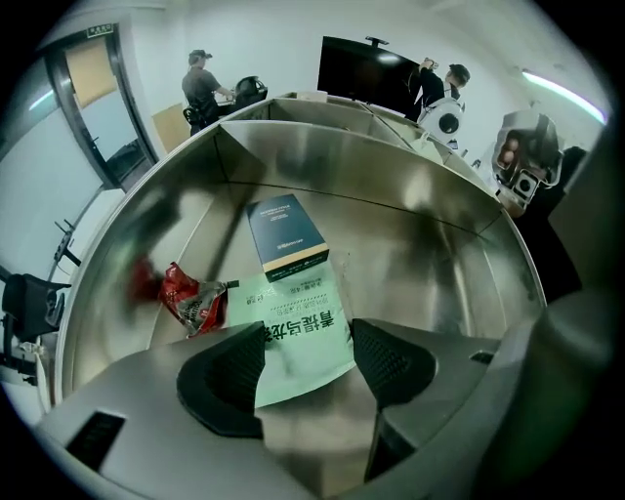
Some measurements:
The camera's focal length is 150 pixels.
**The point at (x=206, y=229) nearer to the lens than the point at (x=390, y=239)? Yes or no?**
yes

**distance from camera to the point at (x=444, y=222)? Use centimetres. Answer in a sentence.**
Its depth is about 19.0 cm.

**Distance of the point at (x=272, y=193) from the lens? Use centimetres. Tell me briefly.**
Roughly 16.7 cm from the viewpoint.

